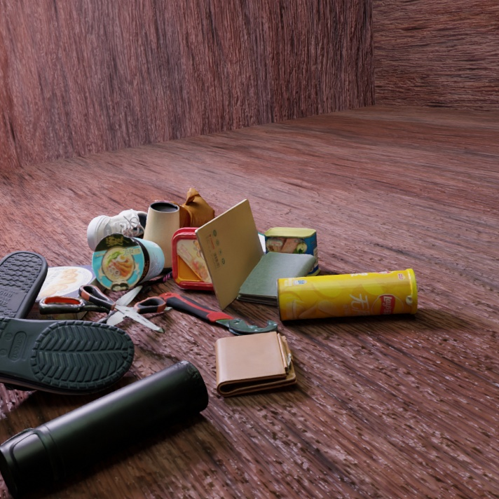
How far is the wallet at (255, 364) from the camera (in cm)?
88.7
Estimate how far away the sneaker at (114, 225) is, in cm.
151.9
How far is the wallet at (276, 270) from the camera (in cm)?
115.1
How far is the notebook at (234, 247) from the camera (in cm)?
117.1
